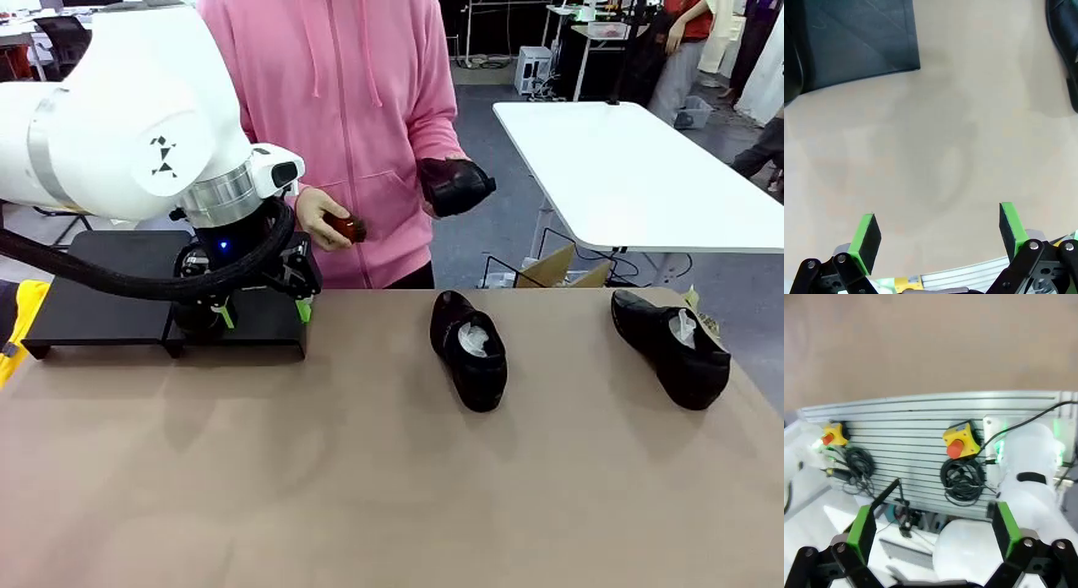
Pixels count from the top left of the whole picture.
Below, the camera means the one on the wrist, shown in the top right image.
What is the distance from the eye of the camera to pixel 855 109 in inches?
12.32

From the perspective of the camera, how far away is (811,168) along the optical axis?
0.330m

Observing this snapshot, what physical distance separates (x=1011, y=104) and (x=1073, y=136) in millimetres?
149

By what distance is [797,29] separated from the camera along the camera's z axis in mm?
191

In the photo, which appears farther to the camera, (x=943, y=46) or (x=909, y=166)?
(x=909, y=166)

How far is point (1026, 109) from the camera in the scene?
0.336 metres

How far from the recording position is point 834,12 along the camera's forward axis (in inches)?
8.02

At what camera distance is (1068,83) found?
32.5 cm

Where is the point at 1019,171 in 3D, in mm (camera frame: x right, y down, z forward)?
(152, 42, 363)

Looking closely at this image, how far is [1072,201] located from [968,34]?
390mm

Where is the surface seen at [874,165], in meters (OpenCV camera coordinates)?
(-0.088, 0.029, 0.338)

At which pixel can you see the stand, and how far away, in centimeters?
(861, 37), 22.4 centimeters

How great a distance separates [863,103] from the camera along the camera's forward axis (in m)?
0.312

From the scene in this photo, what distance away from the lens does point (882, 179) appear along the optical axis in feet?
1.133

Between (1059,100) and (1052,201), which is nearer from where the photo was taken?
(1059,100)

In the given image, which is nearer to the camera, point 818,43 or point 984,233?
point 818,43

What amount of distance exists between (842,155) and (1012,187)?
29.2 centimetres

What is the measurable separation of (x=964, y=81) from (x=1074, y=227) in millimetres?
416
